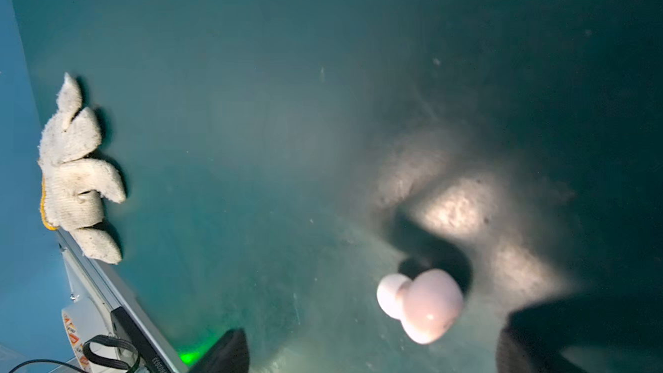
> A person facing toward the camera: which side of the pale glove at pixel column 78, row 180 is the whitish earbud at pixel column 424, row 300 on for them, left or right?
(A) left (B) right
A
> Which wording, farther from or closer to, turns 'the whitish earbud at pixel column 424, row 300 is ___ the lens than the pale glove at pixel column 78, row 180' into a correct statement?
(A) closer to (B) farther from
A
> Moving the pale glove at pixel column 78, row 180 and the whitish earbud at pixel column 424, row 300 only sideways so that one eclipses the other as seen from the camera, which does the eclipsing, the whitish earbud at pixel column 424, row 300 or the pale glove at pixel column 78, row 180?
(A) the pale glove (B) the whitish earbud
B
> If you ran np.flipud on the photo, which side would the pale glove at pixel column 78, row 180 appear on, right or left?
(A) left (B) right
A
